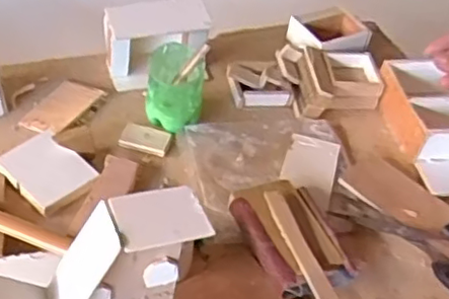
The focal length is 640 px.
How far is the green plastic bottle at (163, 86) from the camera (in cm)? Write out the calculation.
Opposite edges: (180, 43), (171, 133)
Actual span ≈ 9.5 cm
Span in pixels = √((180 − 171)² + (133 − 43)²) = 90 px
Distance from the camera = focal length × actual span ÷ span in pixels = 640 × 9.5 ÷ 90 = 67.6 cm
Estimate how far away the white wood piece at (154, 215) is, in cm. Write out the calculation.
Opposite edges: (116, 226), (203, 209)
Actual span ≈ 5.3 cm
Span in pixels = √((203 − 116)² + (226 − 209)²) = 89 px
Distance from the camera = focal length × actual span ÷ span in pixels = 640 × 5.3 ÷ 89 = 38.1 cm
